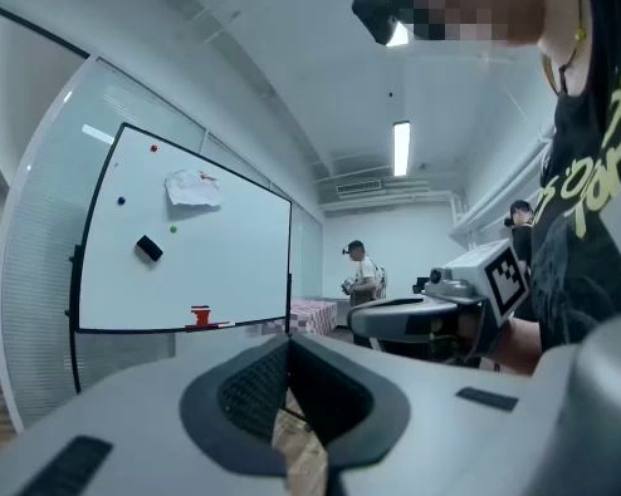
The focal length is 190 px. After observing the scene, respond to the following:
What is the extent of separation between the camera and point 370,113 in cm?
256.9

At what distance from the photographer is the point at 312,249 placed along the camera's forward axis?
3.896 meters

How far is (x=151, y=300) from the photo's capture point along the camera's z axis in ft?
1.973

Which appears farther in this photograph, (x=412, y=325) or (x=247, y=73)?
(x=247, y=73)

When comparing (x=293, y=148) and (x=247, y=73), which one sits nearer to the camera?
(x=247, y=73)

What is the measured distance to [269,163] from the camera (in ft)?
8.152

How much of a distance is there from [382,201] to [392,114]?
1.871m

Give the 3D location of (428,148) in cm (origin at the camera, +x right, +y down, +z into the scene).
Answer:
(231.9, -188.7, 319.5)

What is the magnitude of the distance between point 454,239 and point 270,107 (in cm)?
445.6

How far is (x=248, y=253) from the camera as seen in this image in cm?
107.1

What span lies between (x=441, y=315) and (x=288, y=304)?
48.67 inches

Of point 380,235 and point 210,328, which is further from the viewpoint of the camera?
point 380,235

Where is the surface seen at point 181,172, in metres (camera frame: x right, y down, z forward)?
(-0.615, -0.369, 0.753)

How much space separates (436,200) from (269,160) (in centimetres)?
369.7

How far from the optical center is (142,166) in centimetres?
59.8

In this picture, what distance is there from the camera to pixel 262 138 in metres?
2.317

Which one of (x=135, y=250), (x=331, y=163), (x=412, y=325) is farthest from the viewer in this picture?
(x=331, y=163)

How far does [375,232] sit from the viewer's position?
4290 mm

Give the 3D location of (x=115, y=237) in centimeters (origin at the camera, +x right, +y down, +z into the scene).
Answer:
(-73.8, -3.5, 50.2)

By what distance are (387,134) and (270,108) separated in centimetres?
204.4

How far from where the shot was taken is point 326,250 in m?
4.532

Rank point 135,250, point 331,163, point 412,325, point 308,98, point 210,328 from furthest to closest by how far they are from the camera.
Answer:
point 331,163 > point 308,98 > point 210,328 > point 135,250 > point 412,325

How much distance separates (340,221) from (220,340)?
148.18 inches
